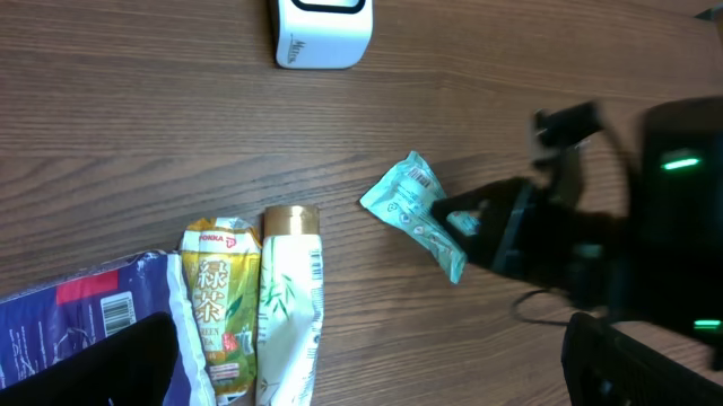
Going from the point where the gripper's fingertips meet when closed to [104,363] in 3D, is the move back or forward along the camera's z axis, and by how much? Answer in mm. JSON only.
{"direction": "back", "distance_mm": 25}

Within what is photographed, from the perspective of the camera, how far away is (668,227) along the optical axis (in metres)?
0.176

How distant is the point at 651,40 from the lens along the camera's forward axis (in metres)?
0.619

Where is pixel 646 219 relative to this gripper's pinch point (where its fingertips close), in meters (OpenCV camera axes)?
(0.145, -0.026, 0.089)

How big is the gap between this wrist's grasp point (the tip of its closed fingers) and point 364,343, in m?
0.281

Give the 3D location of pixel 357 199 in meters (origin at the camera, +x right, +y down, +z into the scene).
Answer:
(-0.006, -0.005, 0.378)

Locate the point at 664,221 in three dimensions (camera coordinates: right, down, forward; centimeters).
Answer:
(14.7, 0.9, 17.7)

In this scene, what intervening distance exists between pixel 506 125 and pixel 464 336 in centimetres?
26.5

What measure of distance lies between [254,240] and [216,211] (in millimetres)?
56

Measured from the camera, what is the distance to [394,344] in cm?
36.8

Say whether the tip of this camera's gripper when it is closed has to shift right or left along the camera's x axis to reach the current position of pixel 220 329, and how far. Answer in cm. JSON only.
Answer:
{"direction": "left", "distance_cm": 10.4}

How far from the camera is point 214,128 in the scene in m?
0.338

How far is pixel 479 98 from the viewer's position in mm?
459

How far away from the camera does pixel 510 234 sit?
0.780ft

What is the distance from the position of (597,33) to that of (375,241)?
0.504 m

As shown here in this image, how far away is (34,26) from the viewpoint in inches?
11.79

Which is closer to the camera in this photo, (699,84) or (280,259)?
(280,259)

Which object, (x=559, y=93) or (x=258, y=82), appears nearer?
(x=258, y=82)

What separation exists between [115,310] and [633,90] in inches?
28.51

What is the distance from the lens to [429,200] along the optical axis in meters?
0.387

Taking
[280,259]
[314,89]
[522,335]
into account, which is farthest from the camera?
[522,335]

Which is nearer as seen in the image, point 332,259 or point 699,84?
point 332,259

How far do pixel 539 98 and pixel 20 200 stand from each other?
0.566 meters

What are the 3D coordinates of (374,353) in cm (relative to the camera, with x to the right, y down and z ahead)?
(1.1, 14.7, 35.9)

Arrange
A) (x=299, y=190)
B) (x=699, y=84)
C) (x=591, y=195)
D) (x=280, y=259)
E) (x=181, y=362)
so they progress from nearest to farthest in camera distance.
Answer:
1. (x=181, y=362)
2. (x=280, y=259)
3. (x=299, y=190)
4. (x=591, y=195)
5. (x=699, y=84)

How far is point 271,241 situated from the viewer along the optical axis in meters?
0.303

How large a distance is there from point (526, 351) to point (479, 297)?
91 millimetres
